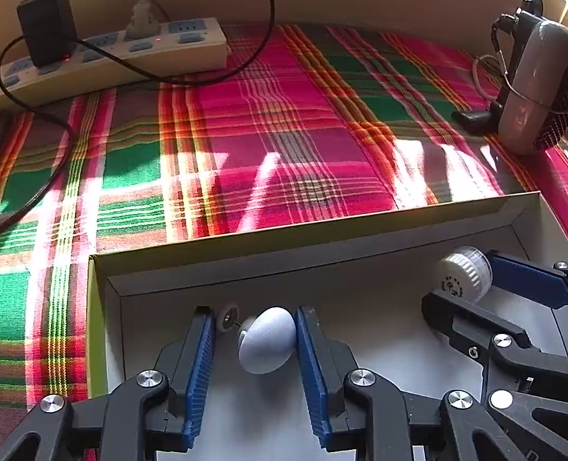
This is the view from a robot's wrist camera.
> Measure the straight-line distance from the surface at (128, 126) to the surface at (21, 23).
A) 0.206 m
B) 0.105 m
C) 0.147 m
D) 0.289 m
C
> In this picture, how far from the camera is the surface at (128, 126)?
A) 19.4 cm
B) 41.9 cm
A
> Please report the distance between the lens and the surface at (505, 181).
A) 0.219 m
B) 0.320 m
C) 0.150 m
A
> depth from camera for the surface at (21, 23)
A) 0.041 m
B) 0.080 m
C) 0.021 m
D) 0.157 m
D
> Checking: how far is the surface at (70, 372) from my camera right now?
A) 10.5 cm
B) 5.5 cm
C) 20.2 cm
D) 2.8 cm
A
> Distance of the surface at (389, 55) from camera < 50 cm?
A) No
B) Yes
B
